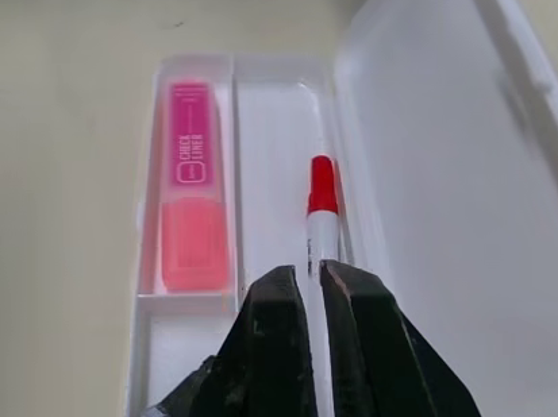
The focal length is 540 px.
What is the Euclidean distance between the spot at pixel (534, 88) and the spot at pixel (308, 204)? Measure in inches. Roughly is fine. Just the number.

4

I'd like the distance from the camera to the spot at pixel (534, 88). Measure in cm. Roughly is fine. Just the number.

16

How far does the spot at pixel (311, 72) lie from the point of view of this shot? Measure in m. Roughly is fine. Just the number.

0.30

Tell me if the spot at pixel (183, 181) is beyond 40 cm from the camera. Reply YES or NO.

NO

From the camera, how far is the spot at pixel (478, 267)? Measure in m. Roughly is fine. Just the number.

0.17

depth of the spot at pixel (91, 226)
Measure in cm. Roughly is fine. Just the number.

23

